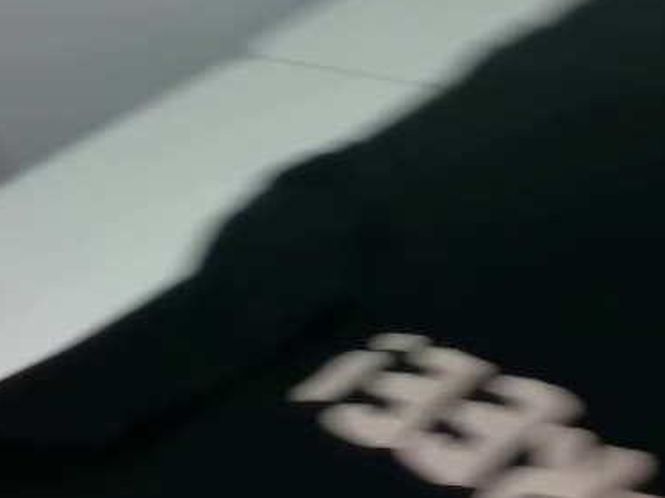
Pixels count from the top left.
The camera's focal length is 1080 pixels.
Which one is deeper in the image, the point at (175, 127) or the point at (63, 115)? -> point at (63, 115)
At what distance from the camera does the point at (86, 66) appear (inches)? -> 33.3
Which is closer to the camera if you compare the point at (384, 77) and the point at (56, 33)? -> point at (384, 77)
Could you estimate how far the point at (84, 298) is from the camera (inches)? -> 22.4
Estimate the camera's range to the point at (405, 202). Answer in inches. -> 20.5
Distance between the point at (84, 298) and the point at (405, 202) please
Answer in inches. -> 7.1
